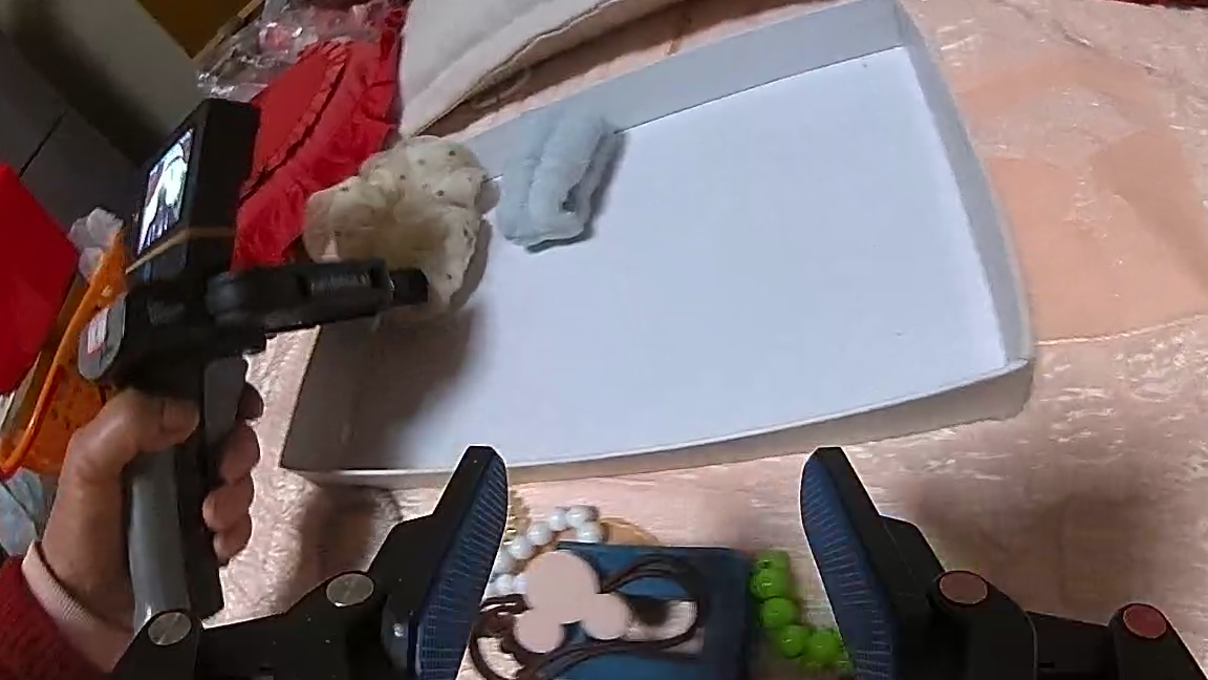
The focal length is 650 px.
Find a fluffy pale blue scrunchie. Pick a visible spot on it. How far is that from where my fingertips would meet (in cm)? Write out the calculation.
Where the fingertips would meet: pixel (648, 476), depth: about 12.9 cm
Fluffy pale blue scrunchie: pixel (553, 181), depth: about 31.0 cm
Ahead = object depth - fingertip depth = 31.0 - 12.9 = 18.1 cm
Right of the fingertips: about -4.5 cm
Down from the fingertips: about -9.3 cm
Distance = sqrt(ahead^2 + right^2 + down^2) = sqrt(18.1^2 + (-4.5)^2 + (-9.3)^2) = 20.8 cm
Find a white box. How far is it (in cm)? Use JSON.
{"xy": [792, 270], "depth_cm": 25.3}
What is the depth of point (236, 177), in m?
0.22
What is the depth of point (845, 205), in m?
0.26
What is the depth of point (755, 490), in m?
0.21
